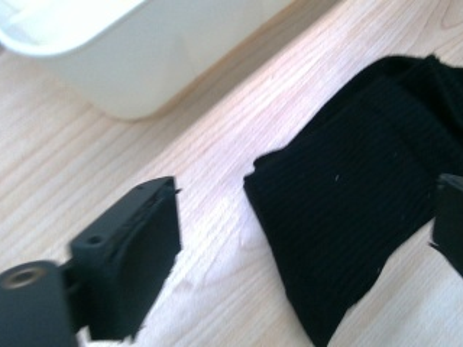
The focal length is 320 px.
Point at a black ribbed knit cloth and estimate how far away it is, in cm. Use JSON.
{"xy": [340, 190], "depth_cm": 16.2}
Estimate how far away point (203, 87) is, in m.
0.202
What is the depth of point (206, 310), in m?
0.165
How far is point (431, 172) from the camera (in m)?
0.164
